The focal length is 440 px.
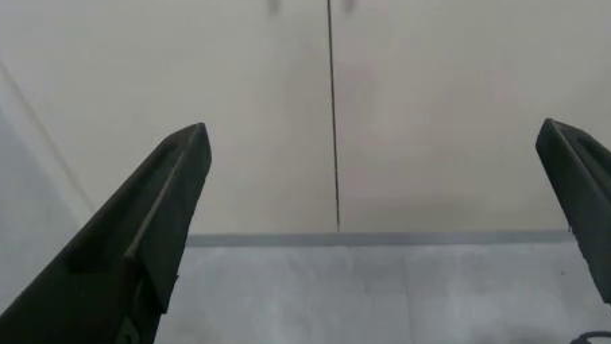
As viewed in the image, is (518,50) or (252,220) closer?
(518,50)

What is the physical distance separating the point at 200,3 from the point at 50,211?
422mm

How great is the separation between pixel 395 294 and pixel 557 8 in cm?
53.0

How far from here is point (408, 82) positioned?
1.732 ft

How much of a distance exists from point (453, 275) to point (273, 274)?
1.092 feet

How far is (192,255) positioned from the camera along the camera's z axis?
88.0cm

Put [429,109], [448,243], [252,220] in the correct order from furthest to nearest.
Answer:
1. [448,243]
2. [252,220]
3. [429,109]

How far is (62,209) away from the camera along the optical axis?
0.72 m

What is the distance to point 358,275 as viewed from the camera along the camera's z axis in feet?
2.68

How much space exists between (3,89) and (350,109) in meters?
0.43

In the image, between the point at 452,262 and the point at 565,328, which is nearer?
the point at 565,328

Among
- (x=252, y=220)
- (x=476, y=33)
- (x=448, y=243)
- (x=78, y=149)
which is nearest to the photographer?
(x=476, y=33)

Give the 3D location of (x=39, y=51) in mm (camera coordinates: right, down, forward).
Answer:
(-302, -138, 526)

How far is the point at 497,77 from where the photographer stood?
515 mm

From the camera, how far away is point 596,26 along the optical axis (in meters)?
0.46

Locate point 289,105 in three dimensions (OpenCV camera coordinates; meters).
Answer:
(-0.019, -0.084, 0.563)

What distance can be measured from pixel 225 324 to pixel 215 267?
11.7 cm

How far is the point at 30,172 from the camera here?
0.65 m

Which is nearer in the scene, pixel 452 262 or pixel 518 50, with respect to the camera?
pixel 518 50

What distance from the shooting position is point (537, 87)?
52.2 centimetres

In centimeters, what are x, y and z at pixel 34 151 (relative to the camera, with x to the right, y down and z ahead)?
(-37.5, -2.9, 64.6)

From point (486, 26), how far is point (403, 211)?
33.2cm

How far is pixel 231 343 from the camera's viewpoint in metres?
0.75
